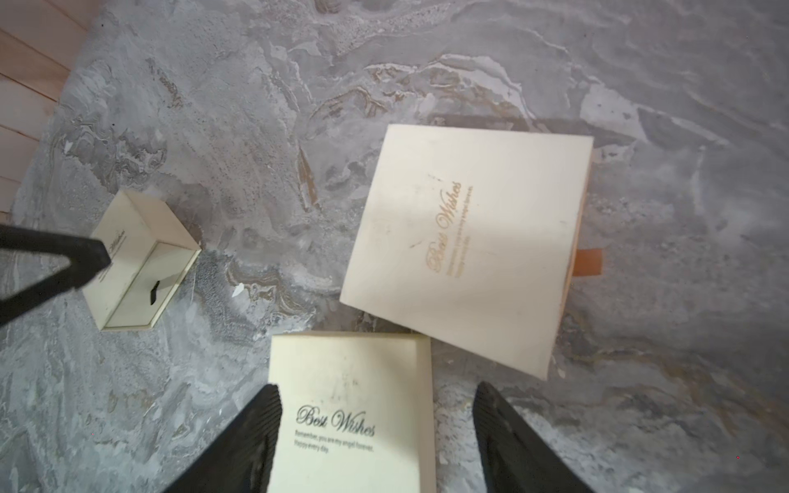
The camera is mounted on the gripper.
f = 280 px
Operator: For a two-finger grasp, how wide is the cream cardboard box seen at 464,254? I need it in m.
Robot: 0.096
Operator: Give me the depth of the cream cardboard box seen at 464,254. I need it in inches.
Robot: 4.9
